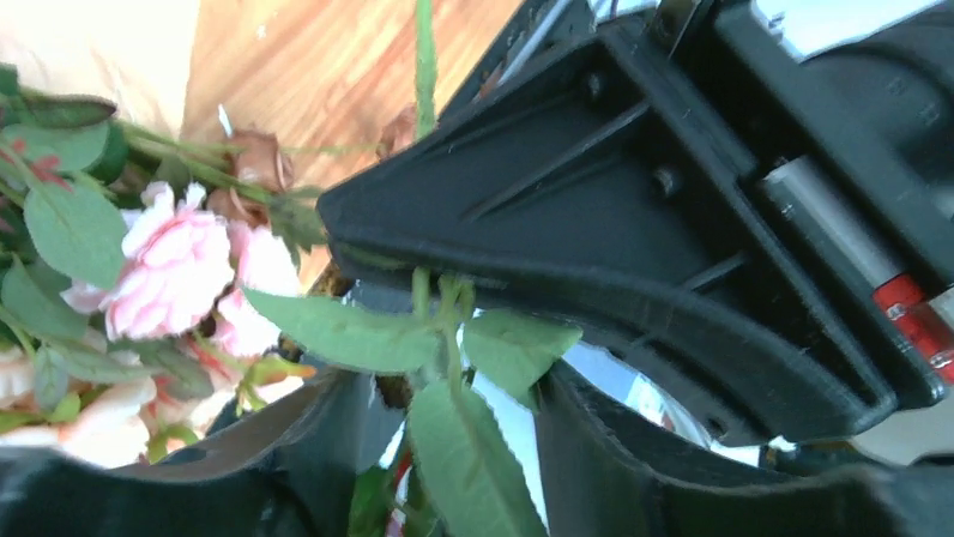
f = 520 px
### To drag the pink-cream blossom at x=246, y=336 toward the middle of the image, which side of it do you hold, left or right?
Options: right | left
right

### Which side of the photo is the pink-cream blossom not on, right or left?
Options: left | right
right

